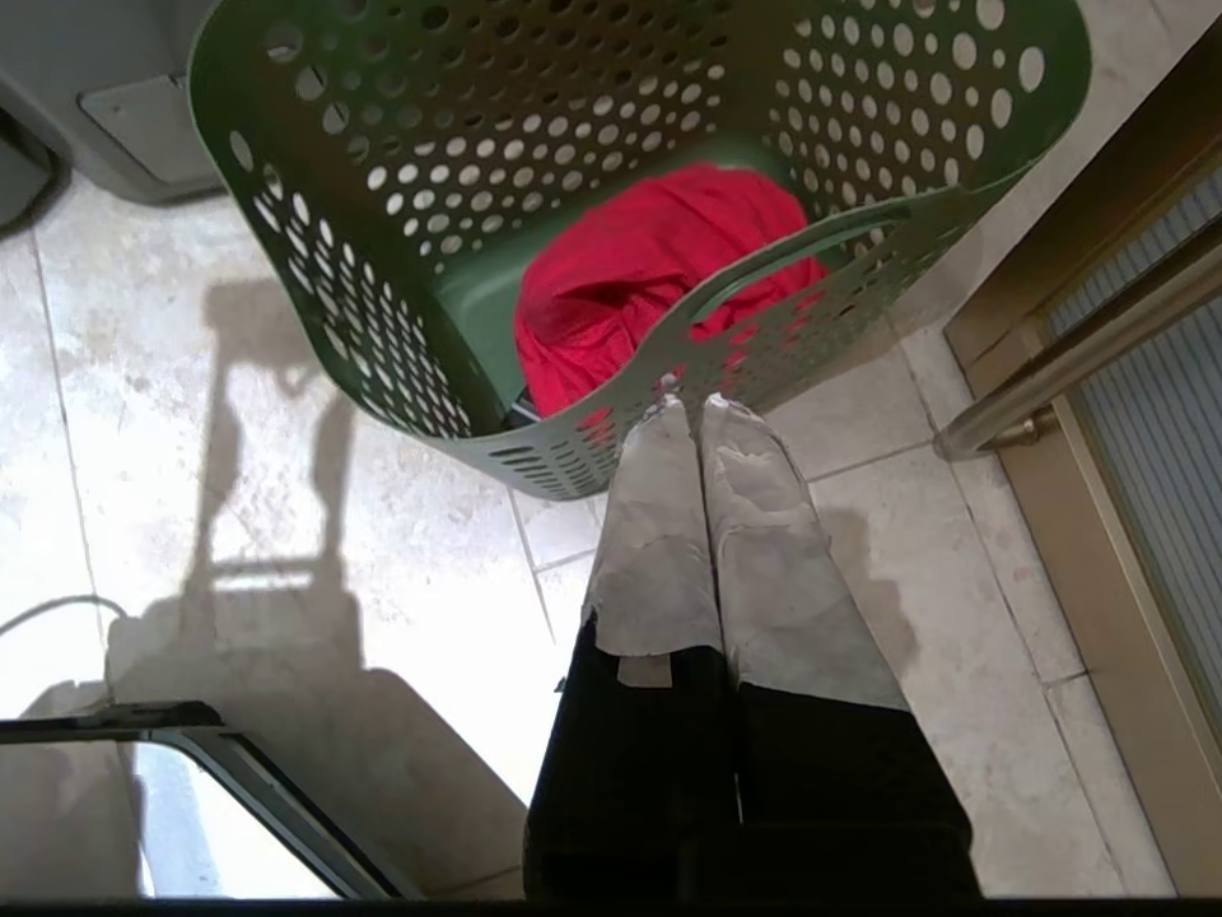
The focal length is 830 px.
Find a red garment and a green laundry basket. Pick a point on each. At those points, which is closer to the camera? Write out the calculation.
Red garment: pixel (694, 218), depth ~ 61.0 cm
Green laundry basket: pixel (423, 129), depth ~ 52.8 cm
Depths: 52.8 < 61.0
Closer: green laundry basket
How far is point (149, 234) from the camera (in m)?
0.70
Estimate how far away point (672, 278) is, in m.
0.58
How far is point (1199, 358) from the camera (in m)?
0.43
